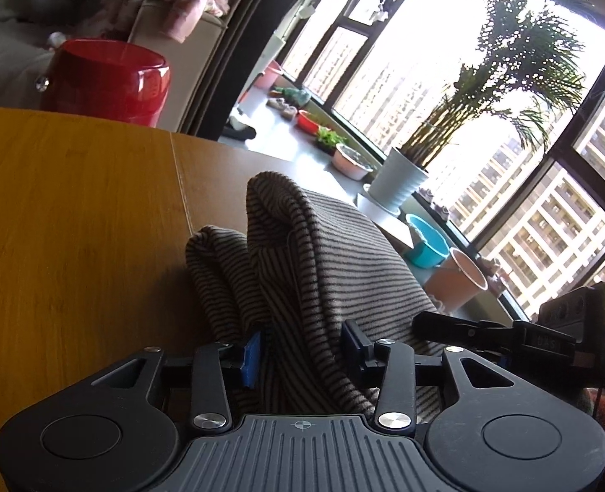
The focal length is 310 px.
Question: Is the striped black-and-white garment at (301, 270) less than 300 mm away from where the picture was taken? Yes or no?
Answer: yes

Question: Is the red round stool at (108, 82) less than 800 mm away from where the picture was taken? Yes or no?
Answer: yes

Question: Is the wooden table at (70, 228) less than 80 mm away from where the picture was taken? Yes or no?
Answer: no

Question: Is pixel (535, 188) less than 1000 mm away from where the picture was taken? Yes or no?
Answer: no

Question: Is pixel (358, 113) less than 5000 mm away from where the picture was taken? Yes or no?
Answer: yes

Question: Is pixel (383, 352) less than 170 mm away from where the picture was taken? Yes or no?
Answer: yes

